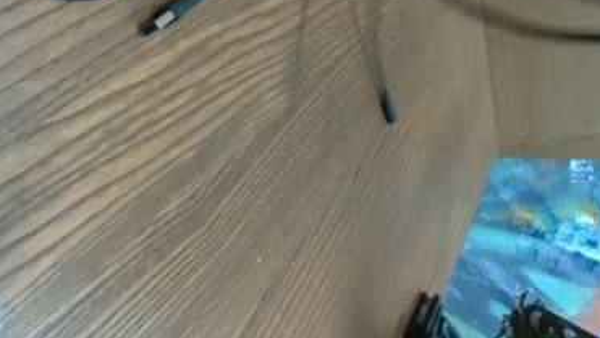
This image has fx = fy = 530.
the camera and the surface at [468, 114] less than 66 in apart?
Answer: Yes.
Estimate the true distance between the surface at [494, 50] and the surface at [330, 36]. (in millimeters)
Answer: ~510 mm.
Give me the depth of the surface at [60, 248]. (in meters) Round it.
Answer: ~0.21 m.
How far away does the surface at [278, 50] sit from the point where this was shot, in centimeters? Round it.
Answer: ~34 cm.
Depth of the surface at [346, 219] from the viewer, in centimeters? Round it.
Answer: ~43 cm.
